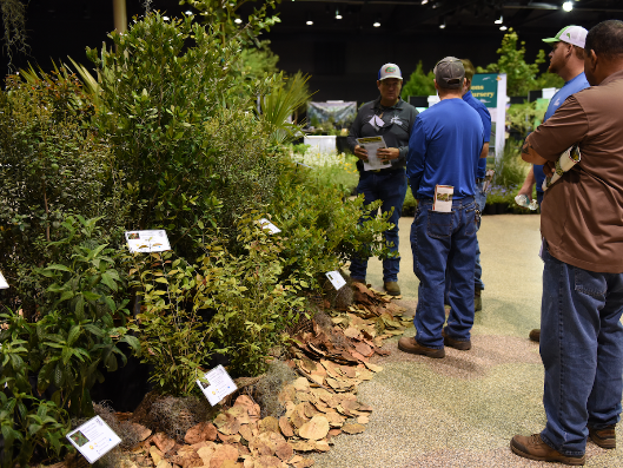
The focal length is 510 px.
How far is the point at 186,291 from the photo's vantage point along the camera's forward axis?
219cm

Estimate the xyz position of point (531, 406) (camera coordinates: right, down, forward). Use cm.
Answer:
(105, 82, 243)

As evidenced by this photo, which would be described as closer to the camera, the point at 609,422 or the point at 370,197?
the point at 609,422

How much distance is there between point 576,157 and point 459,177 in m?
0.95

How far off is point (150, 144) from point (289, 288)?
3.03 ft

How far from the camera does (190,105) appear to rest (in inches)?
91.5

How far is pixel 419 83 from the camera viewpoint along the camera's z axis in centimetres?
1120

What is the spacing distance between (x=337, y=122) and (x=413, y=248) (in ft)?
30.6

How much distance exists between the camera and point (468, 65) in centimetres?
365

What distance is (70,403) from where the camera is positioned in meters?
1.80

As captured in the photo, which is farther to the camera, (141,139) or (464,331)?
(464,331)

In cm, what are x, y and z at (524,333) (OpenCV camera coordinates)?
(139, 65, 332)

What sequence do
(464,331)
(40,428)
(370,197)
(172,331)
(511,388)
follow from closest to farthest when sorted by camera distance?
(40,428), (172,331), (511,388), (464,331), (370,197)

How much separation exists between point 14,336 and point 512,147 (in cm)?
904

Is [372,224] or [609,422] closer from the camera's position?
[609,422]

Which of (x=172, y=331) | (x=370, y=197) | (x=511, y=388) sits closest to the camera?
(x=172, y=331)

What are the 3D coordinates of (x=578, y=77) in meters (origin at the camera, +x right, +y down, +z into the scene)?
(1.46, -0.86, 2.78)

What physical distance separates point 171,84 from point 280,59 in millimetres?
17708

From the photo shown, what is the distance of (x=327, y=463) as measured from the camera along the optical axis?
197cm

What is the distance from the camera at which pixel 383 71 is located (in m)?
3.75

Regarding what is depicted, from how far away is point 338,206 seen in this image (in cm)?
342

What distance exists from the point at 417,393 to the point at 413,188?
1147 millimetres

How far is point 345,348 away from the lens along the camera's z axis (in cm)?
290
